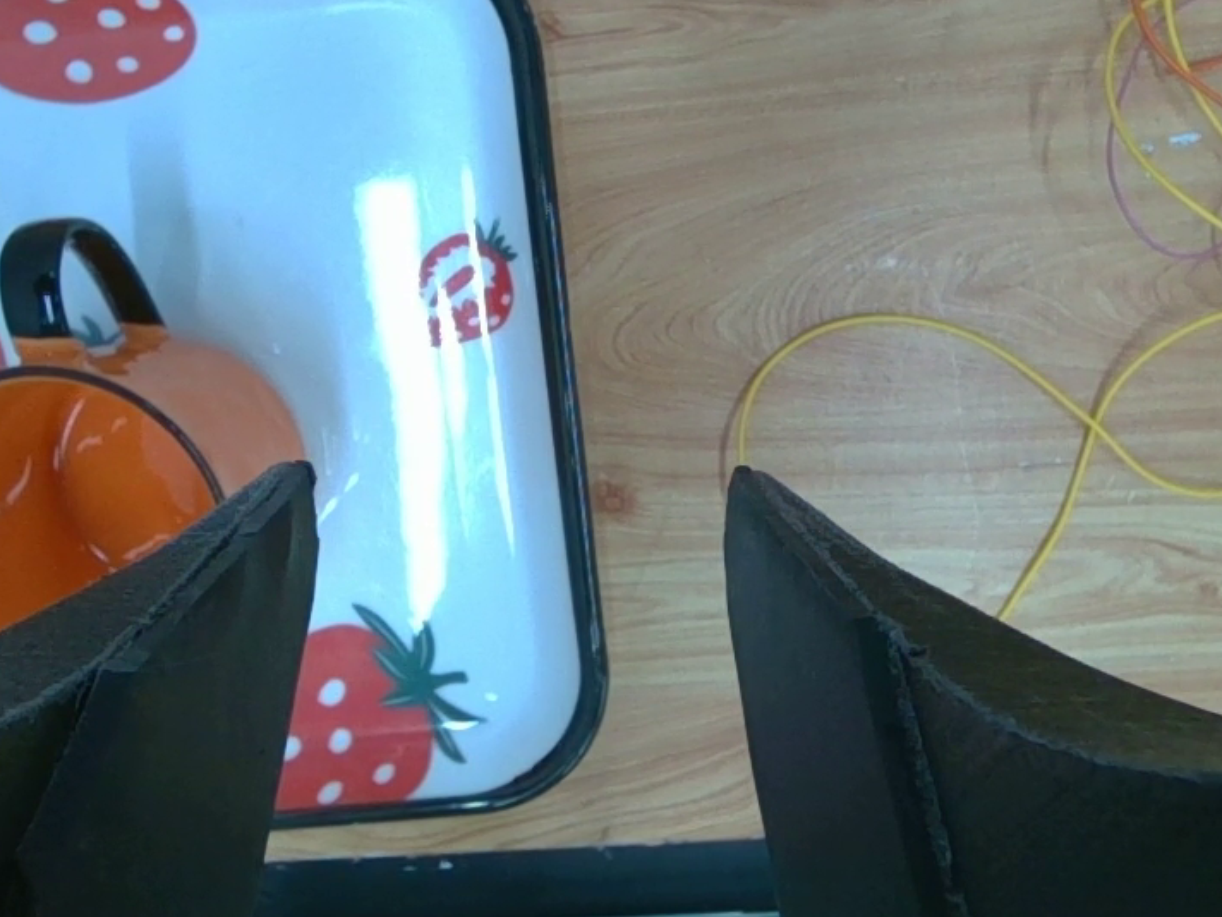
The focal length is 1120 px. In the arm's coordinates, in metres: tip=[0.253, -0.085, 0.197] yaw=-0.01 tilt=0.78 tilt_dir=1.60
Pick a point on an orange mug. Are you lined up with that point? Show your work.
Orange mug: at (64, 464)
Going straight down, the gripper lands at: (548, 360)
Gap right in the image ≈ -0.145 m
Gap up in the image ≈ -0.033 m
Image right, in the arm's axes = (cos(yaw), sin(yaw)) = (cos(-0.01), sin(-0.01)) = (1.000, -0.010)
Image up, in the arm's axes = (-sin(yaw), cos(yaw)) = (0.010, 1.000)
Move = gap right × image right + gap up × image up = -0.145 × (1.000, -0.010) + (-0.033) × (0.010, 1.000) = (-0.145, -0.032) m
Goal = tip + move = (0.253, -0.085) + (-0.145, -0.032) = (0.108, -0.117) m
Length of the move = √((-0.145)² + (-0.032)²) = 0.148 m
Lined up (within 0.02 m)? 0.148 ≥ 0.02, so no
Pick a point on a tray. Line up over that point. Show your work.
Tray: at (292, 134)
Going straight down, the gripper lands at: (548, 360)
Gap right in the image ≈ -0.076 m
Gap up in the image ≈ 0.065 m
Image right, in the arm's axes = (cos(yaw), sin(yaw)) = (cos(-0.01), sin(-0.01)) = (1.000, -0.010)
Image up, in the arm's axes = (-sin(yaw), cos(yaw)) = (0.010, 1.000)
Move = gap right × image right + gap up × image up = -0.076 × (1.000, -0.010) + 0.065 × (0.010, 1.000) = (-0.075, 0.066) m
Goal = tip + move = (0.253, -0.085) + (-0.075, 0.066) = (0.178, -0.019) m
Length of the move = √((-0.075)² + 0.066²) = 0.100 m
Already lined up (within 0.02 m)? 0.100 ≥ 0.02, so no
